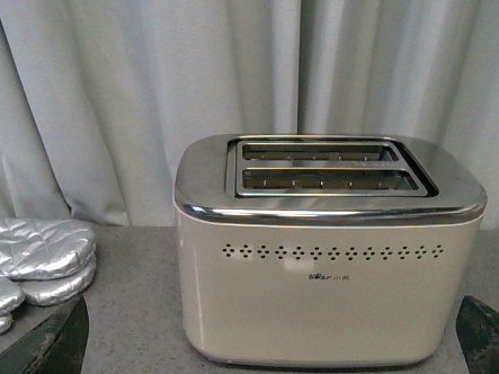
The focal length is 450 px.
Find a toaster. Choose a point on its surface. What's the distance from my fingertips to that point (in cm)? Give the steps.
Where the fingertips would meet: at (262, 307), depth ≈ 10.0 cm
Toaster: at (328, 268), depth ≈ 34.7 cm
Ahead = object depth - fingertip depth = 34.7 - 10.0 = 24.7 cm
Right of the fingertips ≈ 7.0 cm
Down from the fingertips ≈ 2.5 cm
Total distance = √(ahead² + right² + down²) = √(24.7² + 7.0² + 2.5²) = 25.8 cm
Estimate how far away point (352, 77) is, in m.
0.574
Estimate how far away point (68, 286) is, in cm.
50.0
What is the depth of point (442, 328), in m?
0.401
